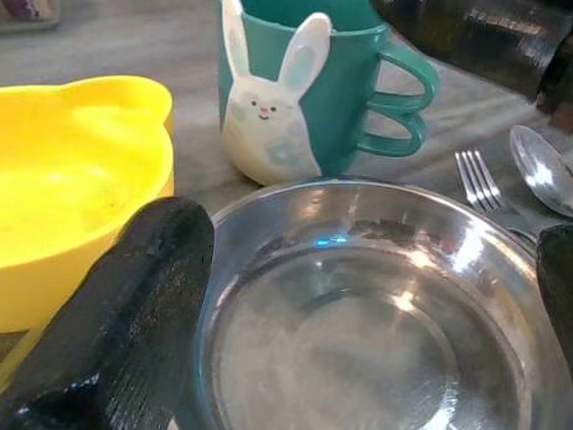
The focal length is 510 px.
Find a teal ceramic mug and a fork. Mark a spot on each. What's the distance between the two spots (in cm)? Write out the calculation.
Teal ceramic mug: at (305, 42), depth ≈ 19.6 cm
Fork: at (484, 197), depth ≈ 28.1 cm
Gap in the image plane ≈ 11.1 cm
Depth gap = 28.1 - 19.6 = 8.5 cm
Straight-line distance = sqrt(gap in the image plane^2 + depth gap^2) = sqrt(11.1^2 + 8.5^2) = 14.0 cm
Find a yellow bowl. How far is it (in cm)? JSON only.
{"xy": [48, 167], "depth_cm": 22.1}
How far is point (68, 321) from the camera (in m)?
0.061
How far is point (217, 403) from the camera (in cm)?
15.8
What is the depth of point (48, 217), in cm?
21.1
